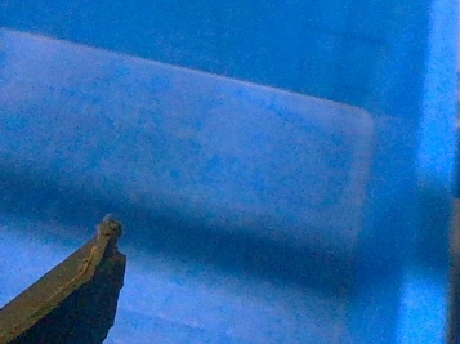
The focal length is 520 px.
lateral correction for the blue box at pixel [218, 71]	Left
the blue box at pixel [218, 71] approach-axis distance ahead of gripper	30.4 centimetres
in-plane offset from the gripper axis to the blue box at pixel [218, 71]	Left 7.1 centimetres / down 9.0 centimetres
